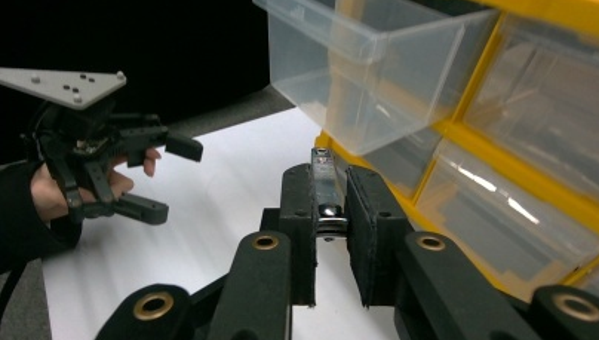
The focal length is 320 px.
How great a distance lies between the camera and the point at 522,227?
22.7 cm

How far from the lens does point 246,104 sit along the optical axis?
6.208 ft

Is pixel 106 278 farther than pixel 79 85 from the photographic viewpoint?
Yes

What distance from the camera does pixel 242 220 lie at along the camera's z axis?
432mm

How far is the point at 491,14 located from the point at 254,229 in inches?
13.20

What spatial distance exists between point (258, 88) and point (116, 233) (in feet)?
5.016

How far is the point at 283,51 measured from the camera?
236mm

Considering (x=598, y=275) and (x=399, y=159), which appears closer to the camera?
(x=598, y=275)

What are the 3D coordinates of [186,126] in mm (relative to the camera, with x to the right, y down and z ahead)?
(-589, -224, 1681)

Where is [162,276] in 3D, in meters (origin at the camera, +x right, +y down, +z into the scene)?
(-0.155, 0.121, 0.363)

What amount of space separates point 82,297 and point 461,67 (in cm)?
41.3

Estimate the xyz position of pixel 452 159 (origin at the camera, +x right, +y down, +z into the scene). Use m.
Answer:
(0.124, -0.008, 0.258)

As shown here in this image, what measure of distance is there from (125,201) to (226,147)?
281mm

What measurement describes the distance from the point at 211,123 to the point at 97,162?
1.487 meters

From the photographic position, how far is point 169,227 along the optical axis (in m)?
0.413

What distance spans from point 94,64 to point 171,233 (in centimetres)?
115.4

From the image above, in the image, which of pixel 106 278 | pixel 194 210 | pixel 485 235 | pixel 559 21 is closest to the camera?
pixel 559 21

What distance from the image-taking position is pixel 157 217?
0.273 metres

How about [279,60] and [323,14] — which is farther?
[279,60]

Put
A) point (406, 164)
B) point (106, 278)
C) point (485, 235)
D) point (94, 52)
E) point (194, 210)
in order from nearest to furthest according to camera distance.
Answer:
point (485, 235) → point (406, 164) → point (106, 278) → point (194, 210) → point (94, 52)

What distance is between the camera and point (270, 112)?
1.854m

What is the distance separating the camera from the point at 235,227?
16.58 inches

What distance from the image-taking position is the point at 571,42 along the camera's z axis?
175 millimetres
